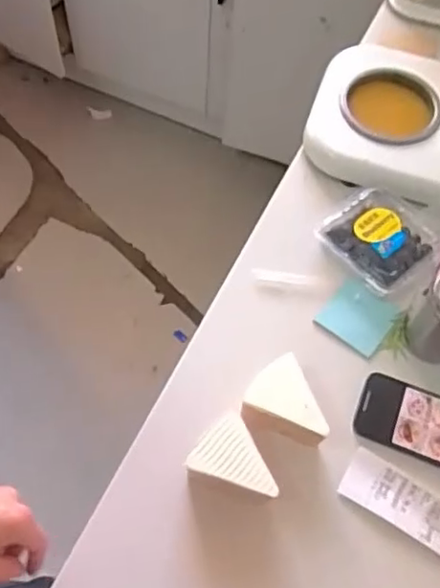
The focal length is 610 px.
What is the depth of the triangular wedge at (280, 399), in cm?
63.0
